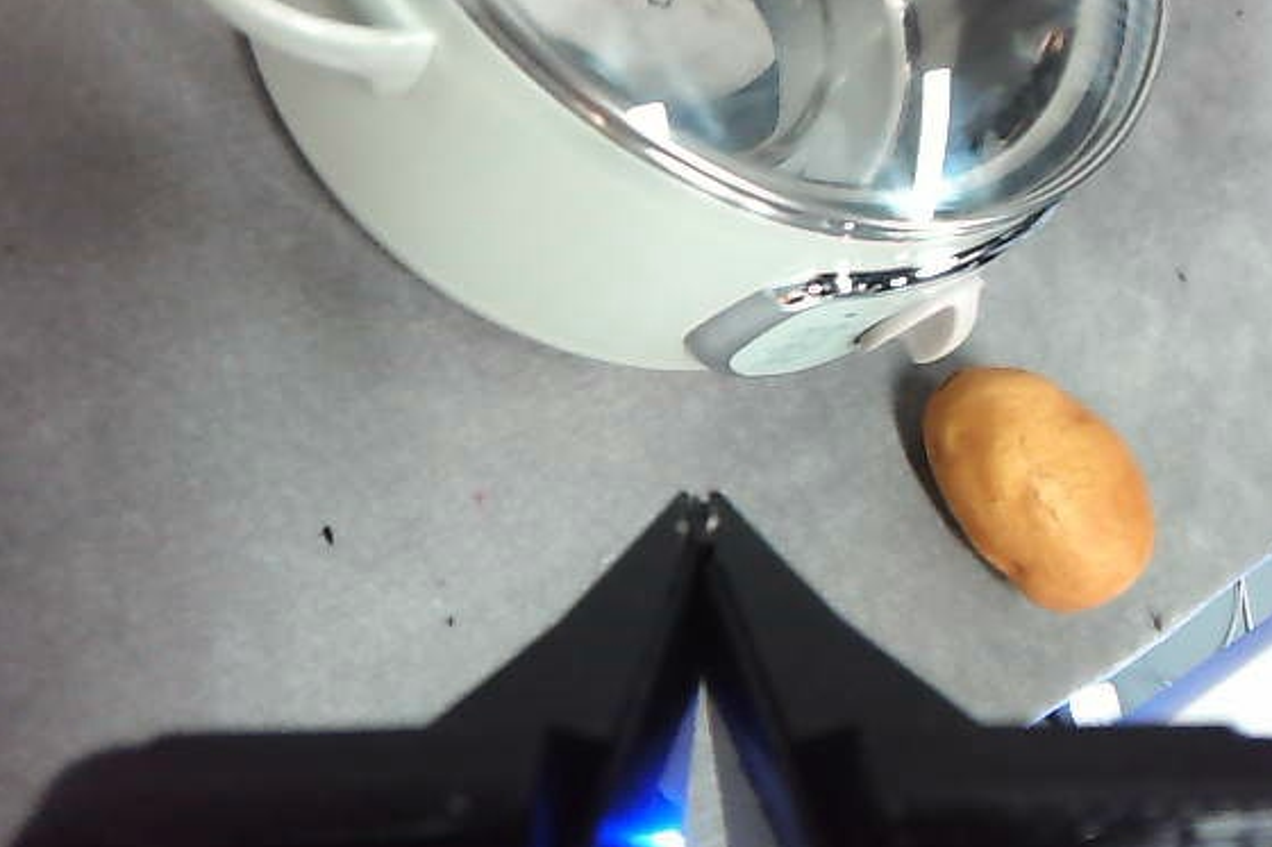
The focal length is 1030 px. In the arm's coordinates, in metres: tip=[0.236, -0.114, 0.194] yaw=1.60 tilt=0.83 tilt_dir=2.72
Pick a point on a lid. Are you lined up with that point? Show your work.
Lid: at (871, 28)
Where the gripper would land if lowered straight down: (420, 634)
Offset right in the image ≈ 0.136 m
Offset up in the image ≈ 0.214 m
Image right, in the arm's axes = (cos(yaw), sin(yaw)) = (cos(1.60), sin(1.60)) = (-0.029, 1.000)
Image up, in the arm's axes = (-sin(yaw), cos(yaw)) = (-1.000, -0.029)
Move = offset right * image right + offset up * image up = 0.136 * (-0.029, 1.000) + 0.214 * (-1.000, -0.029) = (-0.218, 0.130) m
New position = tip + move = (0.236, -0.114) + (-0.218, 0.130) = (0.018, 0.016) m
Distance to move = sqrt((-0.218)^2 + 0.130^2) = 0.254 m
Lined up (within 0.02 m)? 0.254 >= 0.02, so no
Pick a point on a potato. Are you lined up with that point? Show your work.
Potato: at (1041, 487)
Where the gripper would land if lowered straight down: (420, 634)
Offset right in the image ≈ 0.200 m
Offset up in the image ≈ 0.050 m
Image right, in the arm's axes = (cos(yaw), sin(yaw)) = (cos(1.60), sin(1.60)) = (-0.029, 1.000)
Image up, in the arm's axes = (-sin(yaw), cos(yaw)) = (-1.000, -0.029)
Move = offset right * image right + offset up * image up = 0.200 * (-0.029, 1.000) + 0.050 * (-1.000, -0.029) = (-0.056, 0.199) m
New position = tip + move = (0.236, -0.114) + (-0.056, 0.199) = (0.180, 0.085) m
Distance to move = sqrt((-0.056)^2 + 0.199^2) = 0.207 m
Lined up (within 0.02 m)? 0.207 >= 0.02, so no
